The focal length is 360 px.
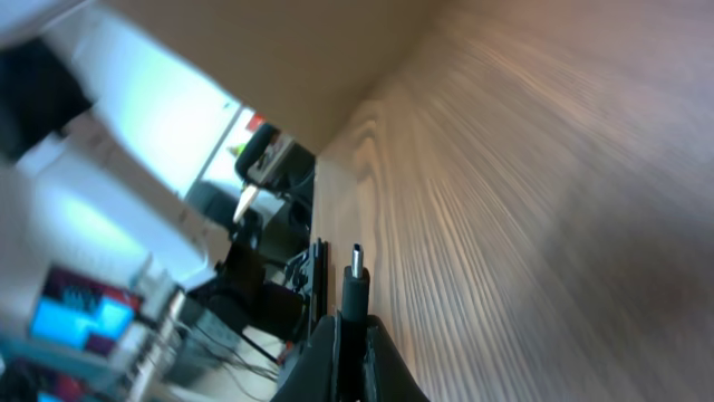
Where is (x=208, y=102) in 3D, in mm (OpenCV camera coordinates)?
(-897, -604, 2224)

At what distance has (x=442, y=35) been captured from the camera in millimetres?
644

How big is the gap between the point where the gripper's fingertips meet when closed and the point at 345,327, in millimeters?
7

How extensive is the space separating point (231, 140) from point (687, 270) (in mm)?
2451

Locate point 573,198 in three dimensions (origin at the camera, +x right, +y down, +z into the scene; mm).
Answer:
(160, -1, 260)

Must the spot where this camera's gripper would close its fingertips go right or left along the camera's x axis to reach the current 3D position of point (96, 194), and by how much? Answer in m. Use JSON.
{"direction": "left", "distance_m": 0.234}

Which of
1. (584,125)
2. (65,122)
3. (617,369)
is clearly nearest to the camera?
(617,369)

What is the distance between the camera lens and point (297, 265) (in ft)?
1.884

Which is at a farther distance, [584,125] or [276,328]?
[276,328]

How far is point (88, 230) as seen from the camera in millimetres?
2554

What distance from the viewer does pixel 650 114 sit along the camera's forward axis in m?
0.243

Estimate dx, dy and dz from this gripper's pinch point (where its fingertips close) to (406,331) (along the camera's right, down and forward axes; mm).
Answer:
(50, 87, 241)

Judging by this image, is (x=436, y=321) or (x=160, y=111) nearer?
(x=436, y=321)

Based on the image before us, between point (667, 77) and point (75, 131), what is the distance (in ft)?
1.530

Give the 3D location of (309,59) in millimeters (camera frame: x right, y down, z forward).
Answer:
(-99, -316, 813)

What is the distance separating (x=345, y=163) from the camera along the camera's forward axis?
73.8 centimetres

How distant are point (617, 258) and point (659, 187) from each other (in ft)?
0.165

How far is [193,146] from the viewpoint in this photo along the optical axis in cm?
236.9

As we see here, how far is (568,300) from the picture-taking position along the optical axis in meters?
0.226

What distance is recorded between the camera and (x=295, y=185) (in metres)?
1.956

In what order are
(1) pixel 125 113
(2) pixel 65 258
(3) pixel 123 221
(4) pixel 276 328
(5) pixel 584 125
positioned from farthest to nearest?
1. (2) pixel 65 258
2. (1) pixel 125 113
3. (4) pixel 276 328
4. (3) pixel 123 221
5. (5) pixel 584 125

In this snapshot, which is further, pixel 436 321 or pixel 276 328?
pixel 276 328

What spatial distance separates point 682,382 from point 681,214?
0.088 m

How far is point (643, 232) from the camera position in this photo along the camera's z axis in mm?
210

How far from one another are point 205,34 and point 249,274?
589mm

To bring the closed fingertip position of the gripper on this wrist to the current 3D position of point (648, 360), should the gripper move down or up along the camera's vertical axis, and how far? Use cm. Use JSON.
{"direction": "down", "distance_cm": 4.5}

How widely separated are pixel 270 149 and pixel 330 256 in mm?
1419
